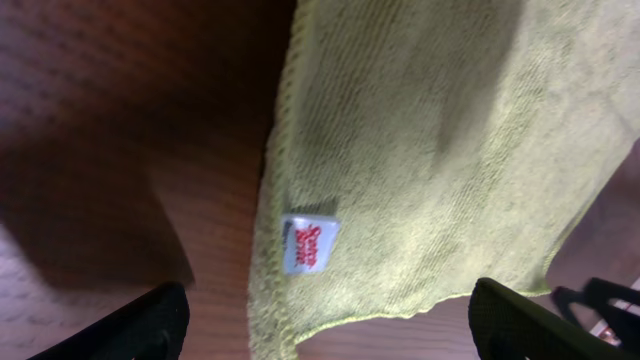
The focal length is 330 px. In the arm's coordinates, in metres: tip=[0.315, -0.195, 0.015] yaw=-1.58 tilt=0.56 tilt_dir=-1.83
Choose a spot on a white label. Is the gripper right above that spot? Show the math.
White label: pixel (310, 230)
Going straight down, the gripper lands at: (294, 259)
Offset right in the image ~ 0.007 m
Offset up in the image ~ 0.008 m
Image right, in the arm's axes = (cos(yaw), sin(yaw)) = (cos(-1.58), sin(-1.58)) = (-0.009, -1.000)
Image up, in the arm's axes = (-sin(yaw), cos(yaw)) = (1.000, -0.009)
Move = offset right * image right + offset up * image up = 0.007 * (-0.009, -1.000) + 0.008 * (1.000, -0.009) = (0.008, -0.007) m
New position = tip + move = (0.315, -0.195) + (0.008, -0.007) = (0.323, -0.202) m
Length of the move = sqrt(0.008**2 + (-0.007)**2) = 0.011 m
Lined up (within 0.02 m)? 0.011 < 0.02, so yes
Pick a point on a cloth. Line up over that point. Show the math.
Cloth: pixel (454, 134)
Going straight down, the gripper lands at: (294, 259)
Offset right in the image ~ 0.078 m
Offset up in the image ~ 0.023 m
Image right, in the arm's axes = (cos(yaw), sin(yaw)) = (cos(-1.58), sin(-1.58)) = (-0.009, -1.000)
Image up, in the arm's axes = (-sin(yaw), cos(yaw)) = (1.000, -0.009)
Move = offset right * image right + offset up * image up = 0.078 * (-0.009, -1.000) + 0.023 * (1.000, -0.009) = (0.022, -0.078) m
New position = tip + move = (0.315, -0.195) + (0.022, -0.078) = (0.337, -0.273) m
Length of the move = sqrt(0.022**2 + (-0.078)**2) = 0.081 m
Lined up before moving (within 0.02 m)? 0.081 >= 0.02, so no
